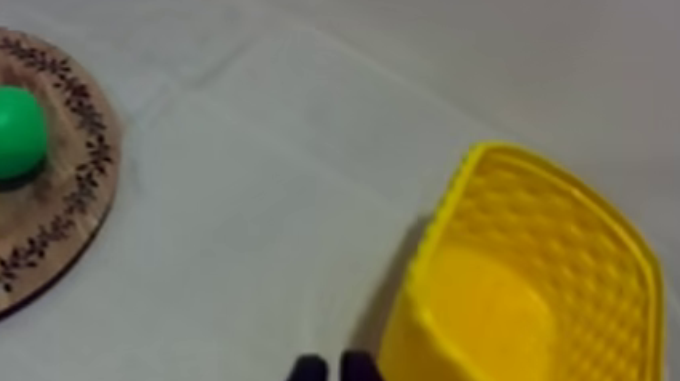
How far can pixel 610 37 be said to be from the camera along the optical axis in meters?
0.568

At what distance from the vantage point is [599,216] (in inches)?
17.69

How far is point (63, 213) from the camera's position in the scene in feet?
1.242

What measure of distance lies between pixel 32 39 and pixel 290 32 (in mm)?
263

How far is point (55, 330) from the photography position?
333 millimetres

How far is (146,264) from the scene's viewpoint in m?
0.388

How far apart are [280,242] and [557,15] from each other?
0.361 meters

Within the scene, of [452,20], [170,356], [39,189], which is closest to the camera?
[170,356]

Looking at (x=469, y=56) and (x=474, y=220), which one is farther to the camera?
(x=469, y=56)

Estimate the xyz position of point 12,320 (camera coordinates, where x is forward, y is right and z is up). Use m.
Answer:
(0.326, -0.194, -0.074)

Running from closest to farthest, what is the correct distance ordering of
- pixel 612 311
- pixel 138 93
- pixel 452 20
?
pixel 612 311
pixel 138 93
pixel 452 20

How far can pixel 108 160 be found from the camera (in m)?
0.421

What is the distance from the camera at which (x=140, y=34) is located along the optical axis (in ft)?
1.788

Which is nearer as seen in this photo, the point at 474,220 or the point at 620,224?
the point at 620,224

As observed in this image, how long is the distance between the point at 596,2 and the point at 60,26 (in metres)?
0.508

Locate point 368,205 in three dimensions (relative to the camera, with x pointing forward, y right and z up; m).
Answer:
(0.501, 0.023, -0.012)

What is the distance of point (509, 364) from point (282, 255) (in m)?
0.186

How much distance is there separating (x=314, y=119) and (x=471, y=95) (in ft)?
0.624

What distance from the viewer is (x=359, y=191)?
50.8cm

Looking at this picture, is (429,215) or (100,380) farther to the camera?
(429,215)

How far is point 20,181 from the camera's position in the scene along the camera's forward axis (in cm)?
38.9

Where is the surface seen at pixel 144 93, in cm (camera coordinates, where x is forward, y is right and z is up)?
(49.3, -16.1, 8.1)

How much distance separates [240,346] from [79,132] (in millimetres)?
200
